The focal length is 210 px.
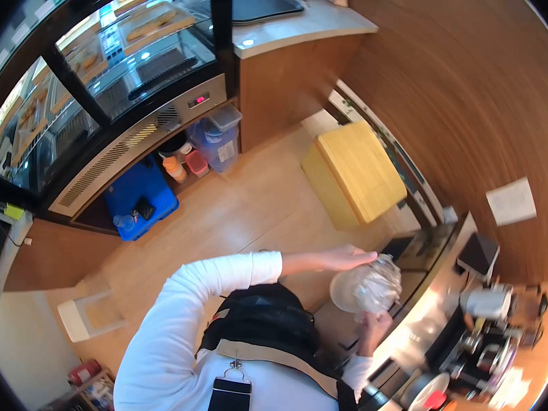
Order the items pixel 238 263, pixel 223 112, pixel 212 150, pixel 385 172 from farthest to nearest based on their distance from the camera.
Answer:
pixel 385 172 → pixel 212 150 → pixel 223 112 → pixel 238 263

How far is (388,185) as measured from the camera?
106.9 centimetres

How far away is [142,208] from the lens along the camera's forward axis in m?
1.013

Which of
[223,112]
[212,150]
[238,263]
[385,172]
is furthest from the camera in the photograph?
[385,172]

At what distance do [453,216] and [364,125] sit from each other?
2.617ft

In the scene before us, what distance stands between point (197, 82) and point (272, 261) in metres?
0.580

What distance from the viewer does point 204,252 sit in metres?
1.288

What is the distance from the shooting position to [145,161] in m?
1.020

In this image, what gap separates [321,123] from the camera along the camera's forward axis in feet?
4.885

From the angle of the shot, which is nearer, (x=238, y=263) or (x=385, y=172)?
(x=238, y=263)

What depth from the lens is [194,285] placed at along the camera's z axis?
294mm

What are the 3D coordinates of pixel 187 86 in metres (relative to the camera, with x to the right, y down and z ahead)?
(-0.274, -0.373, 0.546)

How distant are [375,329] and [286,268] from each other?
0.800 ft

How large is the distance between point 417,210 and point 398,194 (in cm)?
35.0

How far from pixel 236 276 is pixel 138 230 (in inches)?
37.63

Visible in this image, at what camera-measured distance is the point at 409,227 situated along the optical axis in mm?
1435

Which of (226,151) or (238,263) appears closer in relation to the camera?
(238,263)

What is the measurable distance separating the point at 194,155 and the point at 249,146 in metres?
0.326

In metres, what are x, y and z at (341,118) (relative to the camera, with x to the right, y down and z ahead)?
(0.476, -0.614, 1.345)

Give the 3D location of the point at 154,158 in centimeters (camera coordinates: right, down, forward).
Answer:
(-67.9, -26.3, 104.3)

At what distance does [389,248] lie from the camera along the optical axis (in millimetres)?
1790

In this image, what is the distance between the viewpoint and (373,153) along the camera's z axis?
1088mm
